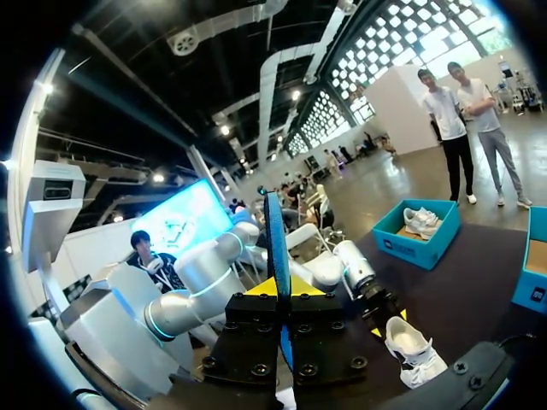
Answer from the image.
Prompt: i need the depth for point x=304, y=80
Tell me briefly.
Response: Point x=304, y=80 is at a depth of 5734 millimeters.

Prompt: What depth would a depth sensor at the camera report for point x=391, y=131? Tell me briefly.
Response: Point x=391, y=131 sits 5079 millimeters from the camera.

Prompt: Need depth of point x=413, y=282 from the camera. Tell me briefly.
Response: The z-distance from the camera to point x=413, y=282 is 533 millimeters.

Prompt: Distance from point x=391, y=131 to point x=304, y=80? Tell me briefly.
Response: Point x=304, y=80 and point x=391, y=131 sit about 3828 millimeters from each other.

